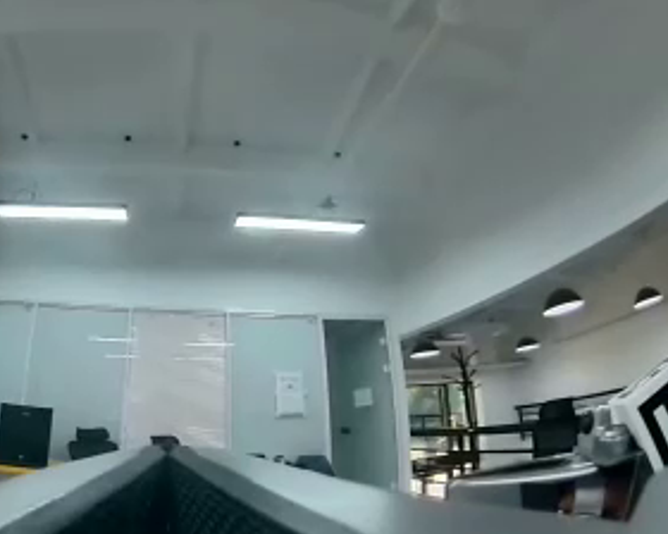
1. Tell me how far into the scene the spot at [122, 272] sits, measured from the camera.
3.66 m.
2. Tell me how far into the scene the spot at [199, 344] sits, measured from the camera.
3.78 m.
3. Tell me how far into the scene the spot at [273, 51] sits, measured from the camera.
2.71 m.
